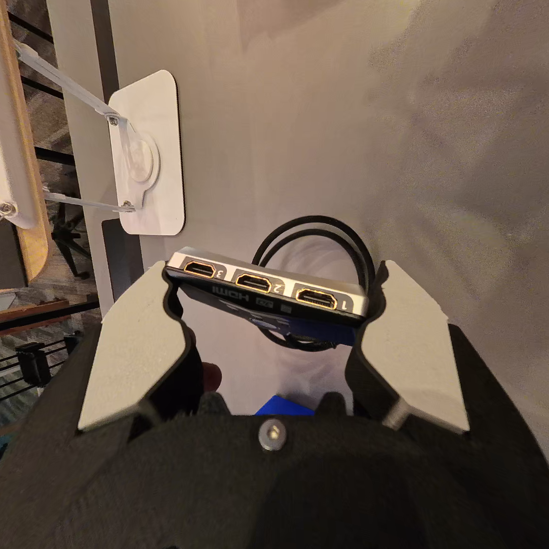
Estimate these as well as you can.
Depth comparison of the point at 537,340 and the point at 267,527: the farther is the point at 537,340.
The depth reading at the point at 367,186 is 22.7 centimetres.
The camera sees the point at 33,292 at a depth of 260.2 centimetres.
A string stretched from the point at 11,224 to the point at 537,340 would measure 47.5 centimetres.
